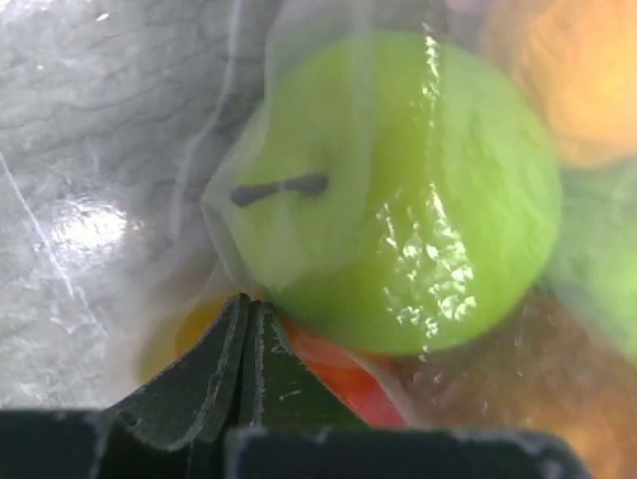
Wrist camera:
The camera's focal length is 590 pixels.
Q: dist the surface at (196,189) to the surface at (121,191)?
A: 2.4 cm
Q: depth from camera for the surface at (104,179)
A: 17.9 cm
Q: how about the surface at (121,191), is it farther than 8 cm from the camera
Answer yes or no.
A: yes
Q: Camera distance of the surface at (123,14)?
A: 16.2 cm
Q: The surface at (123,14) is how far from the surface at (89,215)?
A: 6.2 cm
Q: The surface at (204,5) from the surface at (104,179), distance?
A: 6.0 cm
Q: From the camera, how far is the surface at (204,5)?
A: 16.6 cm
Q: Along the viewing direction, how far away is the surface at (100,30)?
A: 16.2 cm
